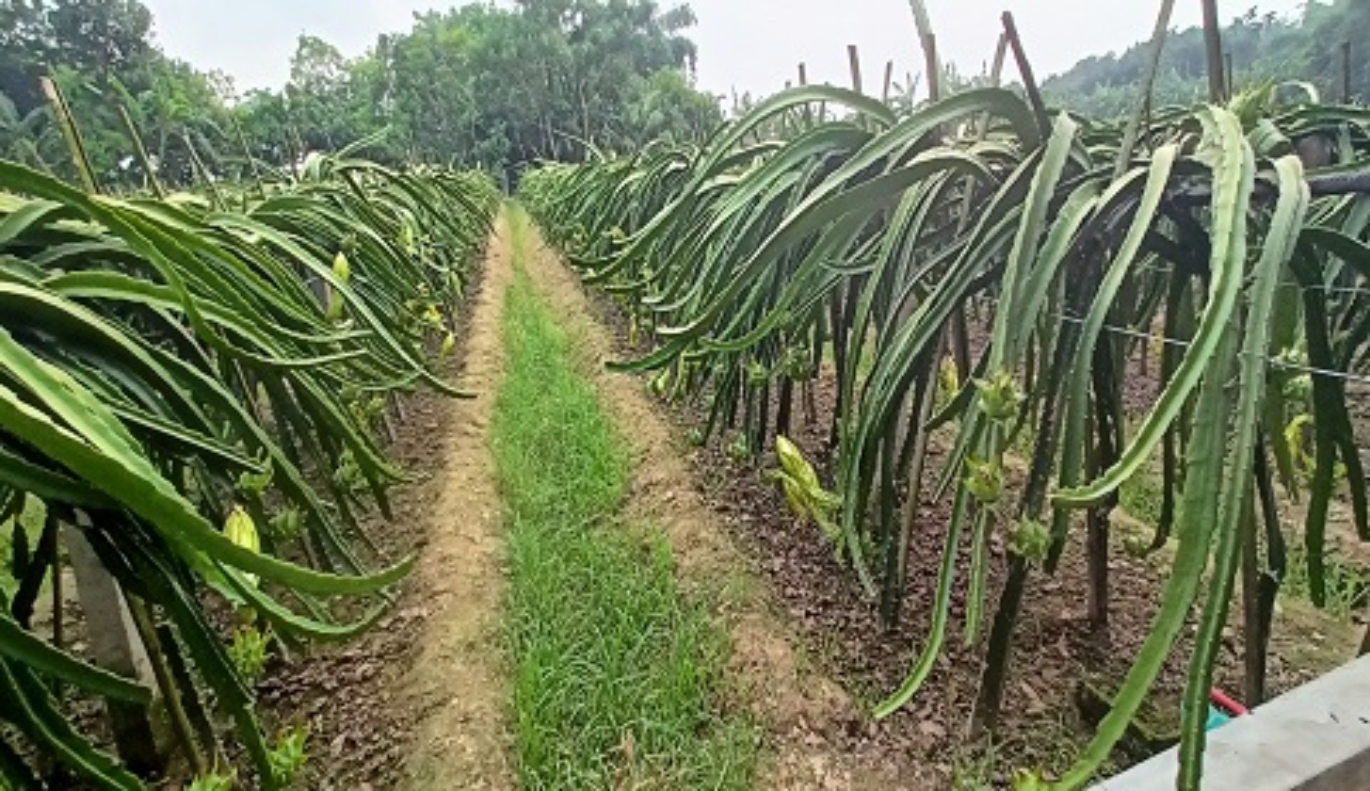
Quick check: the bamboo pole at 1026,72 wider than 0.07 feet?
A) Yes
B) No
A)
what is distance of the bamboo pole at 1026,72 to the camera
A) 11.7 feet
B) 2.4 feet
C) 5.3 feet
A)
